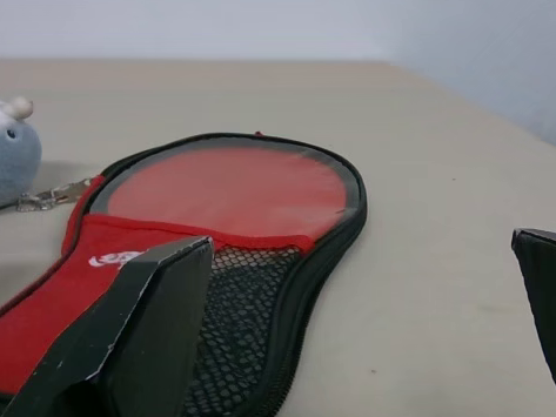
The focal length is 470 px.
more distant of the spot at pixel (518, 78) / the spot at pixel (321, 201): spot at pixel (518, 78)
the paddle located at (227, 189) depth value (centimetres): 29.7
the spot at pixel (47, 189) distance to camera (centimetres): 31.1
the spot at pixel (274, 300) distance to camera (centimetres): 19.7
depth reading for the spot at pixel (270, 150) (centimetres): 35.5
